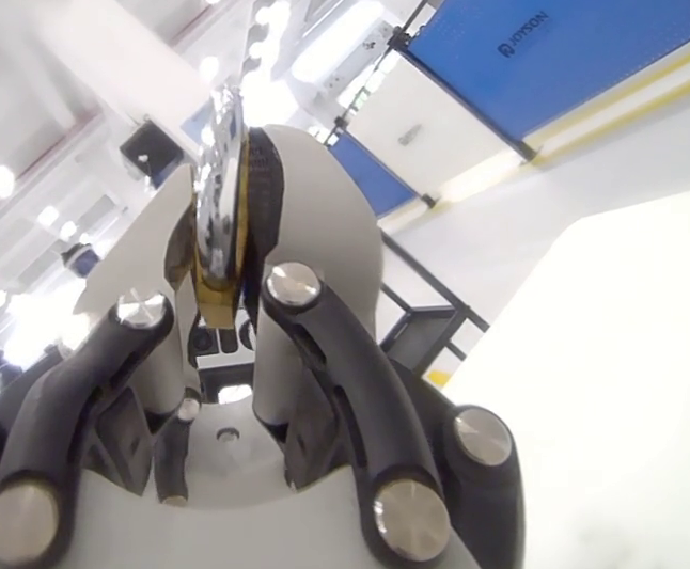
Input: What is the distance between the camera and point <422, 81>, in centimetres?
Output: 314.4 cm.
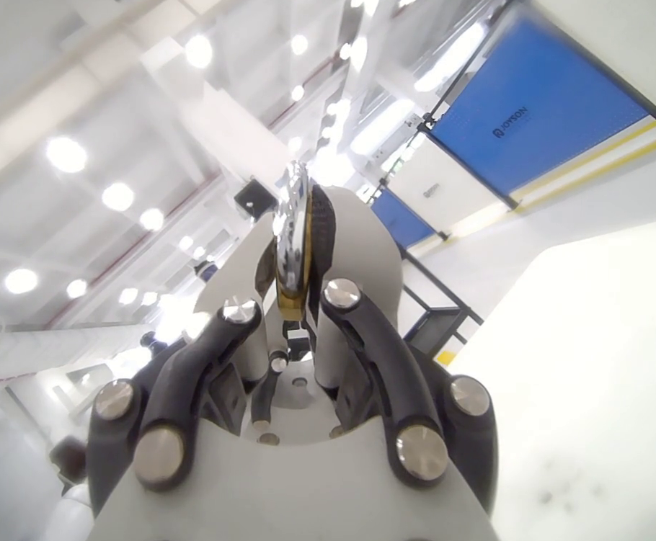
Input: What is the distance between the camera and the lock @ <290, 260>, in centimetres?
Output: 14.0 cm.
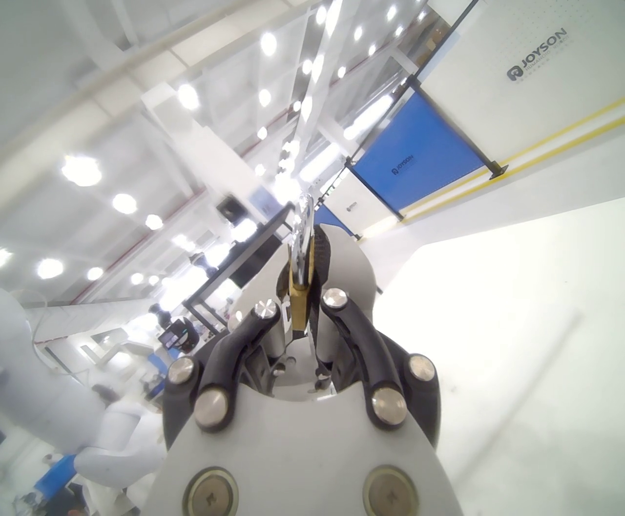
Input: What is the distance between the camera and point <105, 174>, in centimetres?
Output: 282.0 cm.
